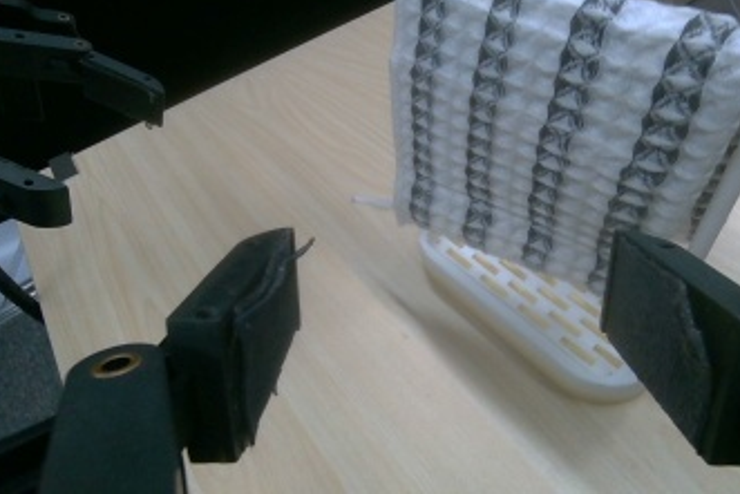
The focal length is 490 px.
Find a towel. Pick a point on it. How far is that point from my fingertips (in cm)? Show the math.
Where the fingertips would meet: at (444, 263), depth ≈ 11.2 cm
Towel: at (573, 88), depth ≈ 16.8 cm
Forward = object depth - fingertip depth = 16.8 - 11.2 = 5.6 cm
Right of the fingertips ≈ 4.9 cm
Down from the fingertips ≈ -5.7 cm
Total distance = √(forward² + right² + down²) = √(5.6² + 4.9² + (-5.7)²) = 9.4 cm
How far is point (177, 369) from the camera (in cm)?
6.6
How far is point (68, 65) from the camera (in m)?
0.235
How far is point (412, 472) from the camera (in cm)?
25.0
